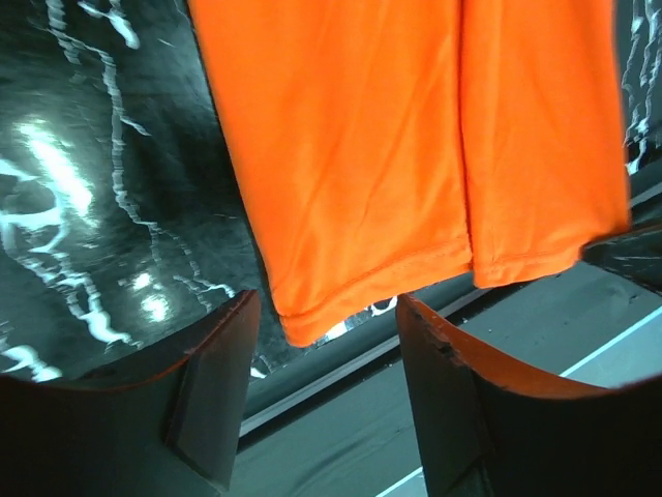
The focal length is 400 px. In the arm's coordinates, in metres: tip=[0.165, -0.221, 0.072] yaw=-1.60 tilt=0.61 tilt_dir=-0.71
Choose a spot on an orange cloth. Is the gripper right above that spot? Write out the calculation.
Orange cloth: at (419, 142)
Where the gripper would land: (283, 252)
Error right in the picture ≈ 0.076 m
Error up in the picture ≈ 0.048 m
Picture right, in the arm's axes = (cos(yaw), sin(yaw)) = (cos(-1.60), sin(-1.60)) = (-0.029, -1.000)
Picture up, in the arm's axes = (-sin(yaw), cos(yaw)) = (1.000, -0.029)
Move = error right × picture right + error up × picture up = 0.076 × (-0.029, -1.000) + 0.048 × (1.000, -0.029) = (0.046, -0.077) m
New position = tip + move = (0.165, -0.221) + (0.046, -0.077) = (0.211, -0.298) m
Length of the move = √(0.046² + (-0.077)²) = 0.090 m
Lined up (within 0.02 m)? 0.090 ≥ 0.02, so no
